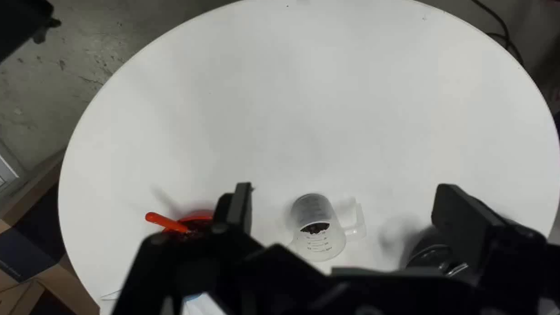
> Which is the more distant of the spot at <176, 250> and the floor at <87, 61>?
floor at <87, 61>
> Which one is closer up, the spot at <59, 66> or the spot at <87, 209>?
spot at <87, 209>
> How much distance separates the camera from the spot at <434, 57>, in cm? Number only.
47.4
> The spot at <417, 26> and the spot at <62, 153>: which is further from the camera?
spot at <62, 153>
